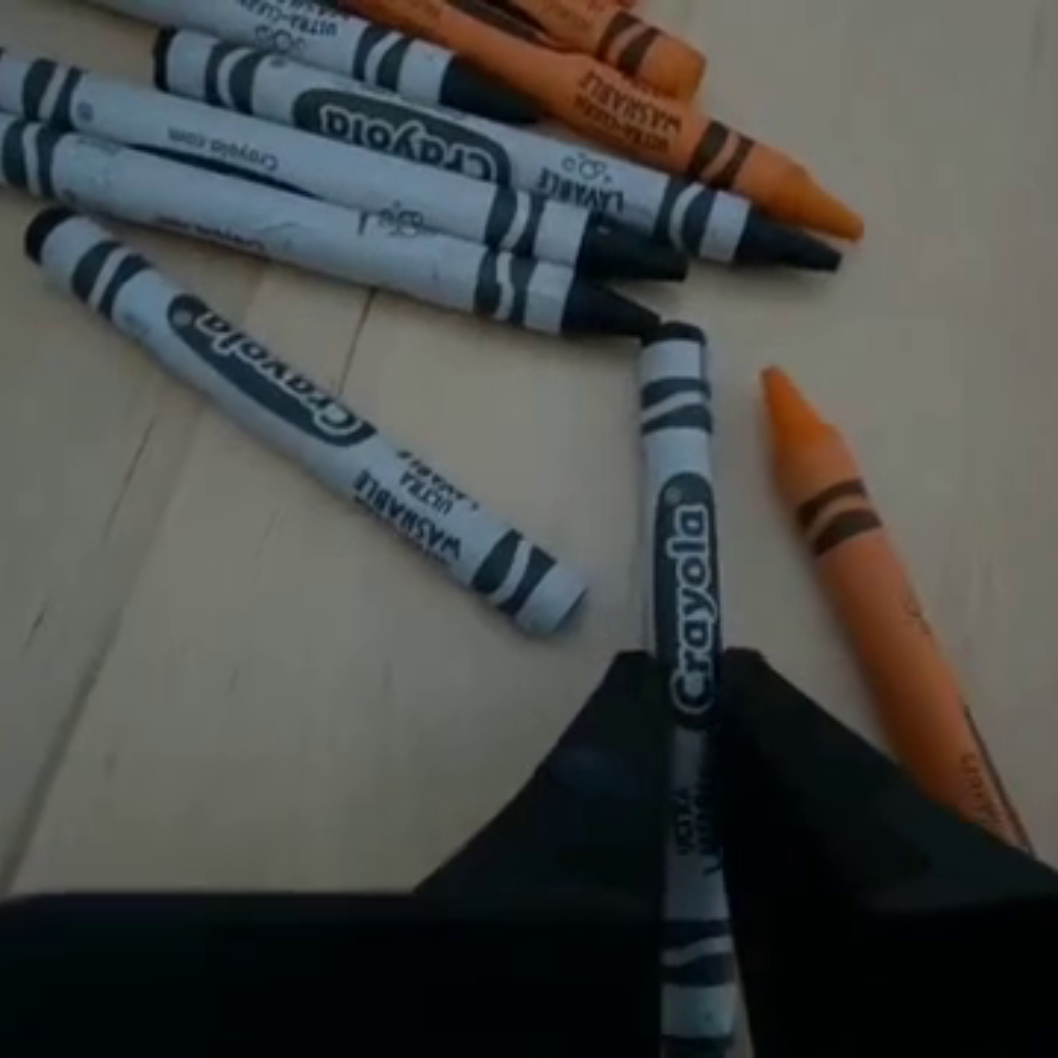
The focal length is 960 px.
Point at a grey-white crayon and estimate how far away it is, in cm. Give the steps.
Position in the image: (271, 398)
Endpoints: (30, 225), (569, 613)
Apparent span = sqrt((569 - 30)^2 + (613 - 225)^2) = 664 px
Real span: about 8.1 cm
Depth = focal length * real span / apparent span = 960 * 8.1 / 664 = 11.7 cm
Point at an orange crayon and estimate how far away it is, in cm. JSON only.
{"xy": [612, 107], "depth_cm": 12.4}
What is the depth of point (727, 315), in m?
0.124
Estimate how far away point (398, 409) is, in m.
0.118
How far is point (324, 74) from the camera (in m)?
0.122
